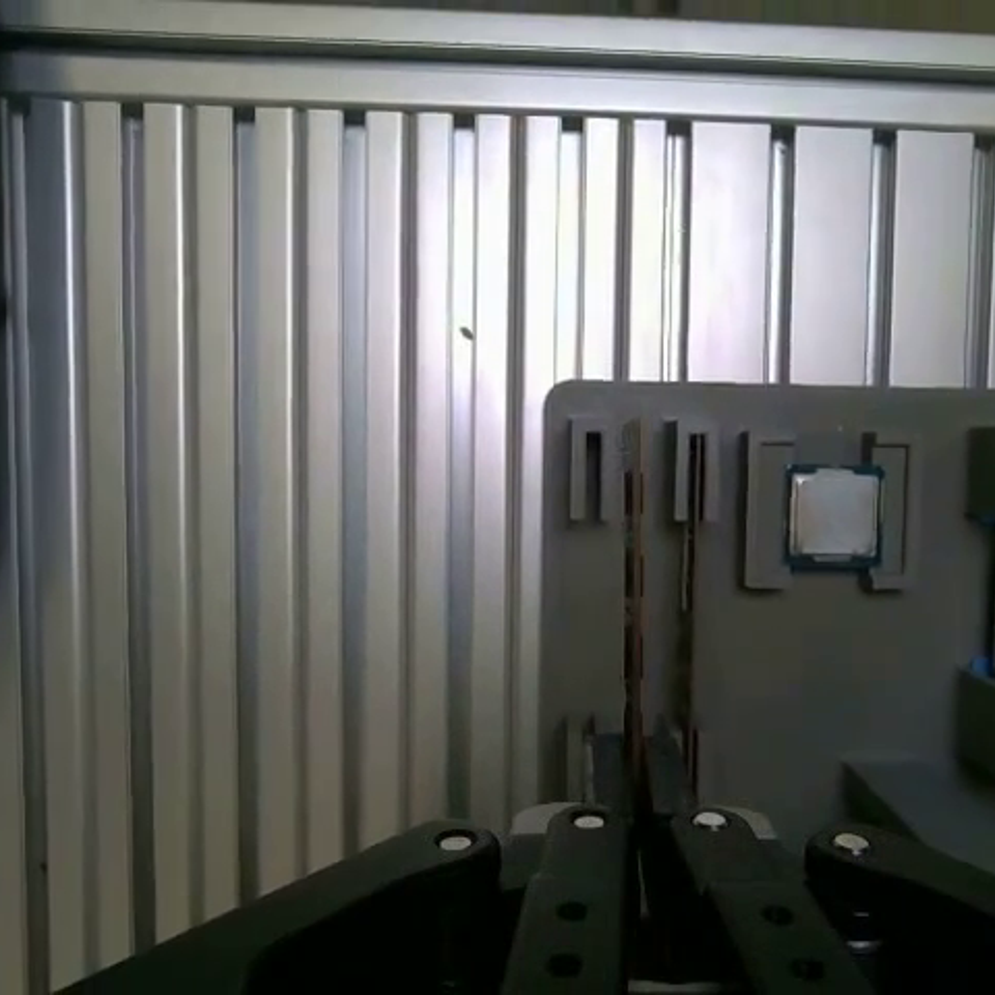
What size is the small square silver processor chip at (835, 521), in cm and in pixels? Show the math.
True span ~ 3.6 cm
Endpoints: (835, 467), (835, 566)
Apparent span = 566 - 467 = 99 px
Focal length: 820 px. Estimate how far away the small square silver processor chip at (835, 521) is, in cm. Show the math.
Distance = focal length * true span / apparent span = 820 * 3.6 / 99 = 29.8 cm
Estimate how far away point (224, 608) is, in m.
0.30
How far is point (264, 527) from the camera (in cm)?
30.3
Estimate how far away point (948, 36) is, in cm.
30.3
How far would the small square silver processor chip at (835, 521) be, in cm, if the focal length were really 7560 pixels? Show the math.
Distance = focal length * true span / apparent span = 7560 * 3.6 / 99 = 274.9 cm
